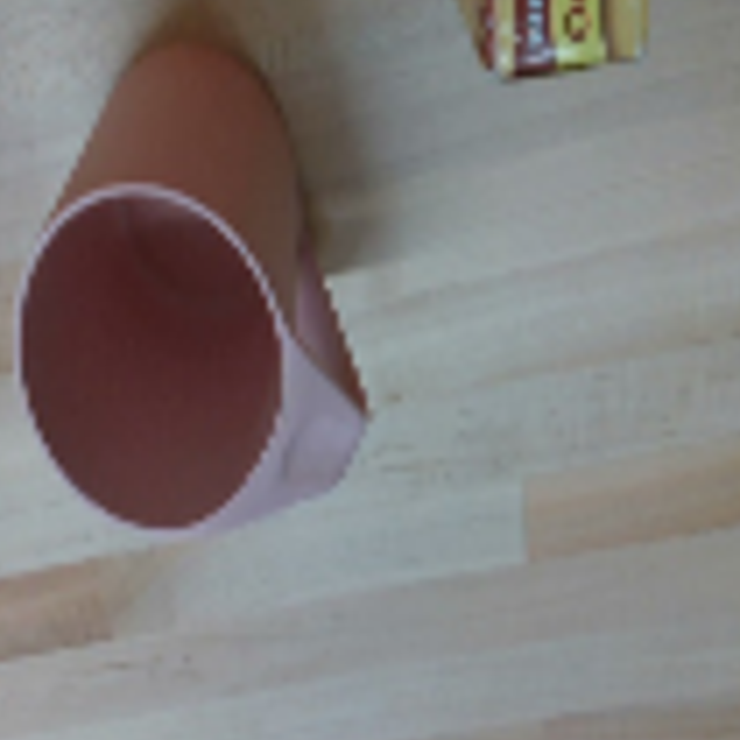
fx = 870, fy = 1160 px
Query: At which pixel can you see a mug, and how far away, in inches?
Result: [179, 341], 13.4 in
Query: What's the z-distance of the surface at [102, 45] from the camera, in inches?
Result: approximately 12.9 in
